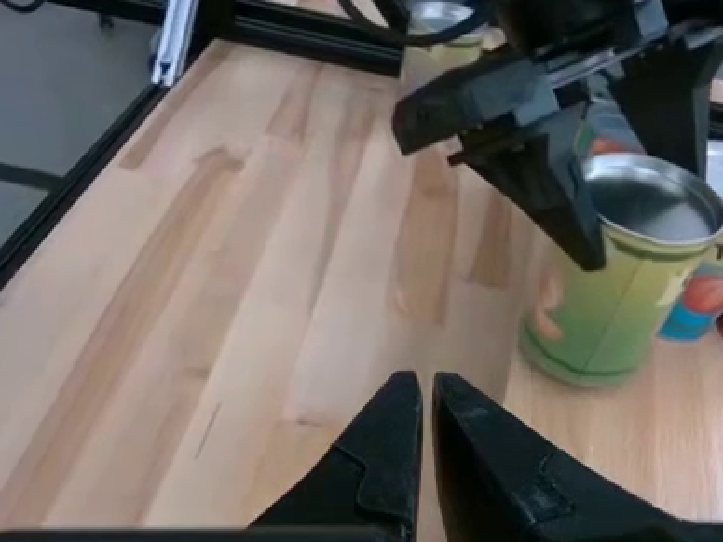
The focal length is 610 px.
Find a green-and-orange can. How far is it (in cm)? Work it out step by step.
Pixel: (597, 313)
Edges: (579, 385), (666, 162)
Span in pixels = √((666 - 579)² + (385 - 162)²) = 239 px
Actual span ≈ 11.9 cm
Depth = focal length · actual span / span in pixels = 610 · 11.9 / 239 = 30.4 cm
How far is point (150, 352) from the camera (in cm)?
35.5
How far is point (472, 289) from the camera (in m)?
0.43
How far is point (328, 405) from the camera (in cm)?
34.9
